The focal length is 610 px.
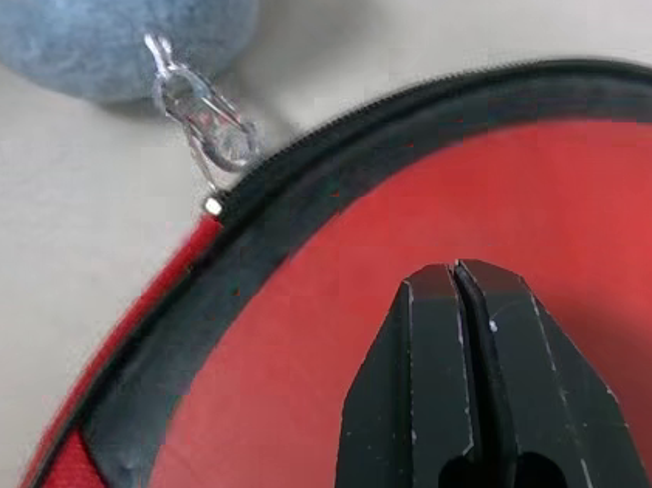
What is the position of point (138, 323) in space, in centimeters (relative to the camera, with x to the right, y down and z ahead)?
(-3.6, 1.5, 12.2)

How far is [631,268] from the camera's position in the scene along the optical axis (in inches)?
4.47

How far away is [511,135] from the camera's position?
0.130 metres

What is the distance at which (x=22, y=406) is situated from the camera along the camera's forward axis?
14.8cm

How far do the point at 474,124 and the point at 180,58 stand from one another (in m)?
0.076

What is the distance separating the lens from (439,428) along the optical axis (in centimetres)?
6.3

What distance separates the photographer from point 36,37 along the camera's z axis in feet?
0.489

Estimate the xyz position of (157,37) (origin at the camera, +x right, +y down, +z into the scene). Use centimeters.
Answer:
(-4.1, -5.0, 15.1)

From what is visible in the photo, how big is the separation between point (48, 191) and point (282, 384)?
0.103 metres

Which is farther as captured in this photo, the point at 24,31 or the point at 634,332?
the point at 24,31

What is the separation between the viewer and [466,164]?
12.8 cm

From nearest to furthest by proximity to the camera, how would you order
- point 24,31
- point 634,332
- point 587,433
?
1. point 587,433
2. point 634,332
3. point 24,31

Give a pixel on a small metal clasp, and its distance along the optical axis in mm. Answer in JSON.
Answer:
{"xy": [203, 123], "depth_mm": 161}

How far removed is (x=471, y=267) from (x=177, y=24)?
0.103 metres

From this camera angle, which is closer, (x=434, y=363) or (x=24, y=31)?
(x=434, y=363)

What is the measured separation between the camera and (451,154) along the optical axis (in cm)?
13.0

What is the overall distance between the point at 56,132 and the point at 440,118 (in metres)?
0.118

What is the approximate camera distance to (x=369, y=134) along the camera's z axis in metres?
0.133
